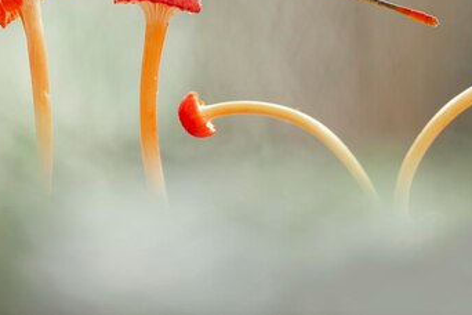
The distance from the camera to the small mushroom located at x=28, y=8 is 0.182m.
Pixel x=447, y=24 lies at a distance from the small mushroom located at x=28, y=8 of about 0.100m.
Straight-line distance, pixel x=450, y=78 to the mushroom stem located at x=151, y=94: 0.095m.
